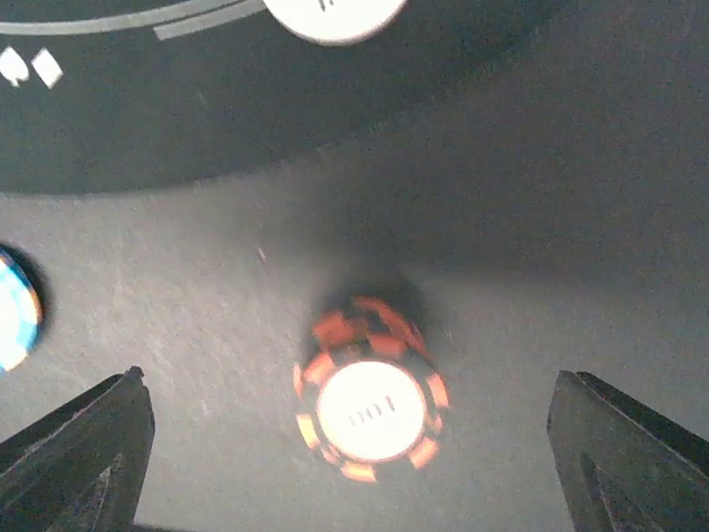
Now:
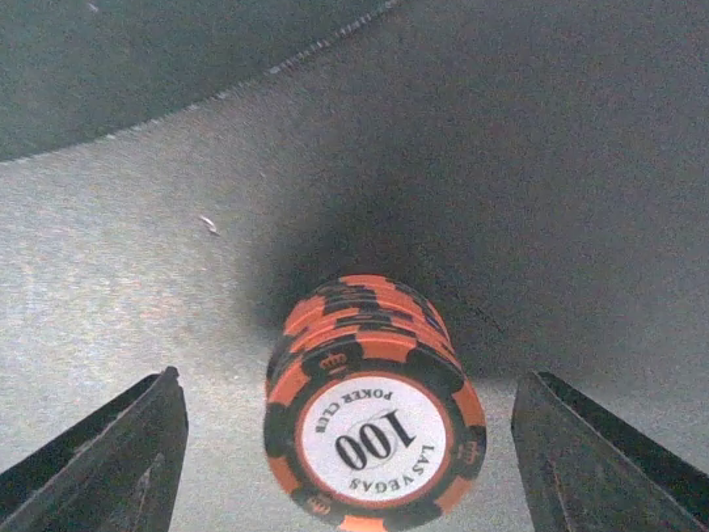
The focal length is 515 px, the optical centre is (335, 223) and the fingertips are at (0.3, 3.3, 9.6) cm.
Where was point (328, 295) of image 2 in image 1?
[346, 309]
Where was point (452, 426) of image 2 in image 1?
[426, 404]
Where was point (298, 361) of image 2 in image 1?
[326, 352]
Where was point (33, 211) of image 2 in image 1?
[130, 232]
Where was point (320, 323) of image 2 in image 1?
[340, 327]
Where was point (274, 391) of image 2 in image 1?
[307, 373]
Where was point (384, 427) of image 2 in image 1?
[381, 404]
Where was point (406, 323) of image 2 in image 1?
[400, 330]
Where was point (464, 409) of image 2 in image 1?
[435, 393]
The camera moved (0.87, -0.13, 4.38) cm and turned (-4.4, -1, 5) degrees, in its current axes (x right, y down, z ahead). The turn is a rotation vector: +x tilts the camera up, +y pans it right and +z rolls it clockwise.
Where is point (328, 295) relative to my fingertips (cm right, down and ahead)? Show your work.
Match in image 1: (346, 309)
Lens distortion: small
With the camera's turn undone = (346, 309) rotated by (4.4, 1, -5) degrees = (361, 267)
Disparity in x = 361 - 328 = 33 px
Pixels from centre = 361 - 335 = 26 px
Depth = (focal length * move right - pixels from centre * move ahead) / disparity = (515 * 0.87 - 26 * 4.38) / 33 = (448.05 - 113.88) / 33 = 334.17 / 33 = 10.1 cm
Right of the camera = (x - centre x) * depth / focal length = (328 - 335) * 10.1 / 515 = -0.1 cm
Down from the camera = (y - centre y) * depth / focal length = (295 - 223) * 10.1 / 515 = 1.4 cm
Offset = (right, down, depth) - fingertips = (-0.1, 1.4, 10.1) - (0.3, 3.3, 9.6) = (-0.4, -1.9, 0.5) cm
Would closing now pinch that exact spot? maybe
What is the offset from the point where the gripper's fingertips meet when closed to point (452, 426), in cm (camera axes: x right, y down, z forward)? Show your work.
Match in image 1: (426, 404)
Lens distortion: small
With the camera's turn undone = (426, 404) rotated by (4.4, 1, -5) degrees = (447, 352)
Disparity in y = 352 - 426 = -74 px
Pixels from centre = 352 - 223 = 129 px
Depth = (focal length * move down - pixels from centre * move ahead) / disparity = (515 * (-0.13) - 129 * 4.38) / (-74) = (-66.95 - 565.02) / (-74) = -631.97 / (-74) = 8.5 cm
Right of the camera = (x - centre x) * depth / focal length = (452 - 335) * 8.5 / 515 = 1.9 cm
Down from the camera = (y - centre y) * depth / focal length = (426 - 223) * 8.5 / 515 = 3.4 cm
Offset = (right, down, depth) - fingertips = (1.9, 3.4, 8.5) - (0.3, 3.3, 9.6) = (1.6, 0.1, -1.1) cm
Would closing now pinch that exact spot? yes
